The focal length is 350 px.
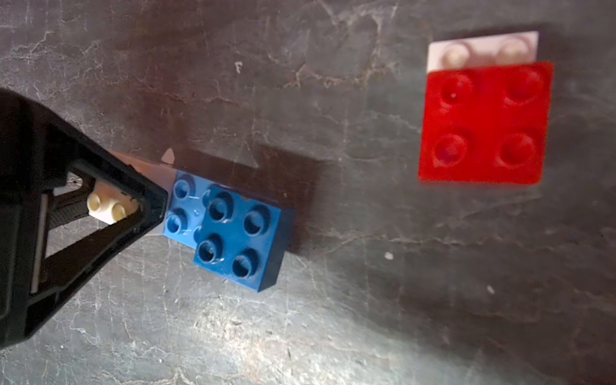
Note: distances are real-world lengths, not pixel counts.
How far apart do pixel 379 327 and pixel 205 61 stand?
151 mm

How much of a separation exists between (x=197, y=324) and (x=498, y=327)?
0.139 meters

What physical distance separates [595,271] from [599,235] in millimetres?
12

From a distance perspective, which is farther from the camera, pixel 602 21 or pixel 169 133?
pixel 169 133

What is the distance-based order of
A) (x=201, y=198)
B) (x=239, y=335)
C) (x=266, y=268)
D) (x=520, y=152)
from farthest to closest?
(x=239, y=335), (x=201, y=198), (x=266, y=268), (x=520, y=152)

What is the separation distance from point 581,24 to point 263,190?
132 millimetres

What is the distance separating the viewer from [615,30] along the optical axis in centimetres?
14.2

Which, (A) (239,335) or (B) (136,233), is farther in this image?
(A) (239,335)

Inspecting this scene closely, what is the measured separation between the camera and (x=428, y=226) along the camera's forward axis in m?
0.152

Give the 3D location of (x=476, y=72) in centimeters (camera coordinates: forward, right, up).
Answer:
(11.4, 4.8, 3.2)

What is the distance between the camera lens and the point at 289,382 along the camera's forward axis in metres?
0.162

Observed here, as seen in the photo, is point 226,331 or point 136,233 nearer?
point 136,233

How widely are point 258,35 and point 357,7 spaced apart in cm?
4.8

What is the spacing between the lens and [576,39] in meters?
0.145

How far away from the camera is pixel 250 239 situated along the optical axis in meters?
0.130

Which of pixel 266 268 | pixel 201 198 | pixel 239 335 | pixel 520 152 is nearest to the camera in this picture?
pixel 520 152

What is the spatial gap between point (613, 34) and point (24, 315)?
207 mm

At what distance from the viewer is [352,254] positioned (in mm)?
159

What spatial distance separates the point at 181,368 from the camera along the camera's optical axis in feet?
0.586

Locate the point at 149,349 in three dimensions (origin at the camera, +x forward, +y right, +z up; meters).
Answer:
(0.185, -0.093, -0.086)

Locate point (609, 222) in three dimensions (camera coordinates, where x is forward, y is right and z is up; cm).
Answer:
(13.7, 10.2, -1.1)

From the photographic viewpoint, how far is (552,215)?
0.142 m

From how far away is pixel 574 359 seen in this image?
13.6 centimetres
